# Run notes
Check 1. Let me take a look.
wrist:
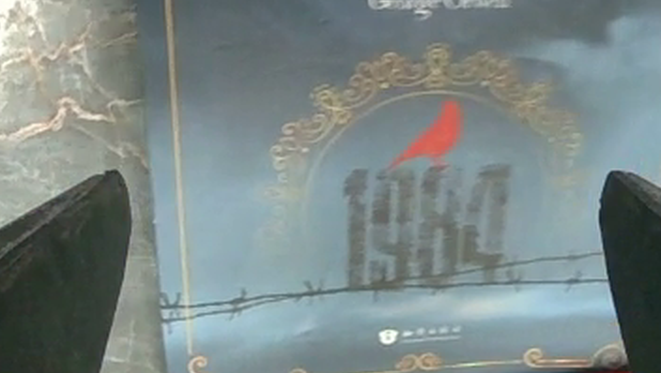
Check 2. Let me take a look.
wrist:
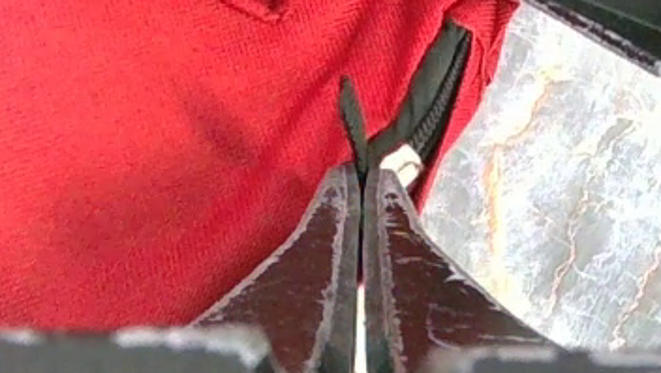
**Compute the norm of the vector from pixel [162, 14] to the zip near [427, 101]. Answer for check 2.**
around 6.0 centimeters

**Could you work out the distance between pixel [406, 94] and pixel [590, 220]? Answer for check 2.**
around 14.9 centimeters

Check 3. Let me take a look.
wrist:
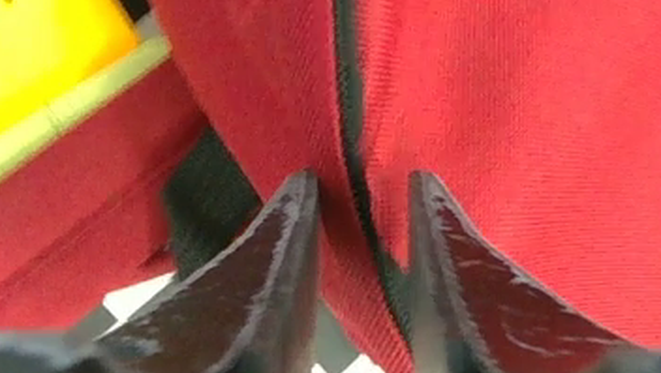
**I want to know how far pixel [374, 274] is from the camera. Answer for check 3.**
around 14.2 centimeters

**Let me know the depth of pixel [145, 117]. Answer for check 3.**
around 21.9 centimeters

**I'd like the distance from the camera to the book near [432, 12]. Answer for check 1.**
around 19.6 centimeters

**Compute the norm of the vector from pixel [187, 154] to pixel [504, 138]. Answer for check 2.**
around 15.1 centimeters

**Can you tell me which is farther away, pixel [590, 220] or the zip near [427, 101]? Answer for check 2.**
pixel [590, 220]

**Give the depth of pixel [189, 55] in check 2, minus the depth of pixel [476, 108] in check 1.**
-3.5 centimeters

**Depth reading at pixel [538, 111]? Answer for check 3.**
around 21.9 centimeters

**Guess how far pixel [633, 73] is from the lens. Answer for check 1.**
around 20.8 centimeters

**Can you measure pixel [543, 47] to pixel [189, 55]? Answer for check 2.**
around 17.2 centimeters

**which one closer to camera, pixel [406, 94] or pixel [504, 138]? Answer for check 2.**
pixel [406, 94]

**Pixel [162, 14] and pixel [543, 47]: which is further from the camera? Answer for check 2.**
pixel [543, 47]

